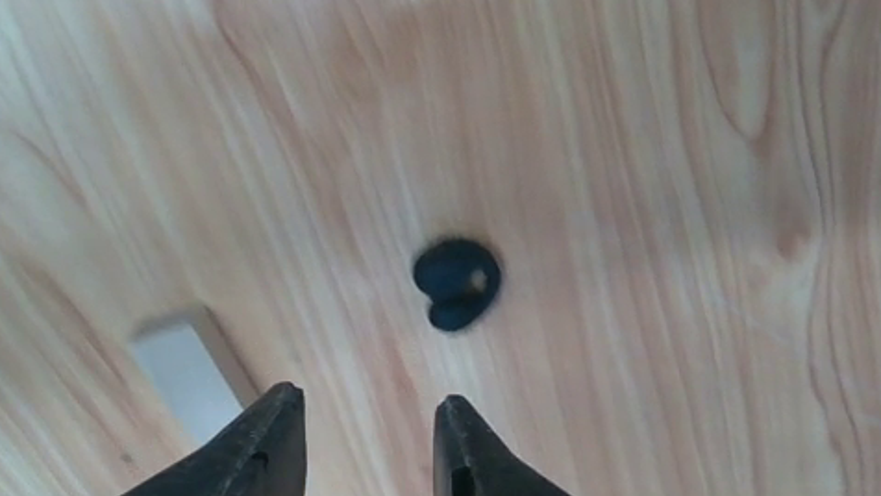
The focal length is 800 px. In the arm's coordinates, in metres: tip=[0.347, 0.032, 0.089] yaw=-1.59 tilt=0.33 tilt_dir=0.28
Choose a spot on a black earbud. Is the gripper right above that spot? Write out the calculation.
Black earbud: pixel (456, 272)
Where the gripper would land: (405, 228)
Gap right in the picture ≈ 0.014 m
Gap up in the picture ≈ -0.008 m
Picture right, in the arm's axes = (cos(yaw), sin(yaw)) = (cos(-1.59), sin(-1.59)) = (-0.019, -1.000)
Picture up, in the arm's axes = (-sin(yaw), cos(yaw)) = (1.000, -0.019)
Move = gap right · picture right + gap up · picture up = 0.014 · (-0.019, -1.000) + (-0.008) · (1.000, -0.019) = (-0.008, -0.014) m
Goal = tip + move = (0.347, 0.032) + (-0.008, -0.014) = (0.339, 0.018) m
Length of the move = √((-0.008)² + (-0.014)²) = 0.016 m
Lined up (within 0.02 m)? 0.016 < 0.02, so yes
